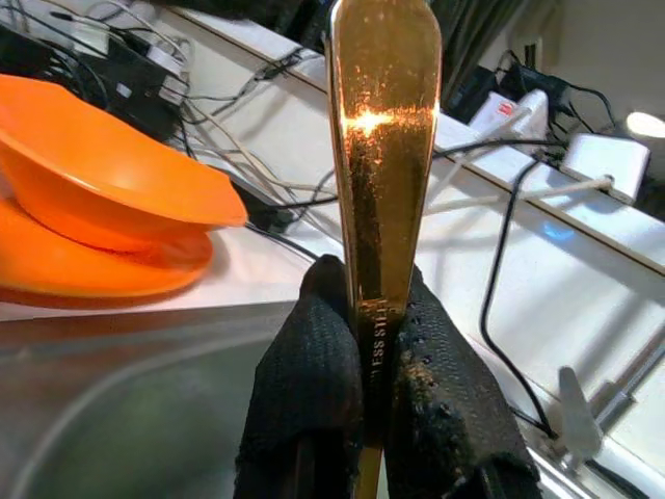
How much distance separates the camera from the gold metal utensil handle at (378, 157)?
Around 66 millimetres.
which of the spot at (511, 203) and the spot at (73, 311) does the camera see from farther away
The spot at (511, 203).
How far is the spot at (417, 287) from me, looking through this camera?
Around 77 millimetres.
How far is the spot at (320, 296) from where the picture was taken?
Around 73 millimetres.
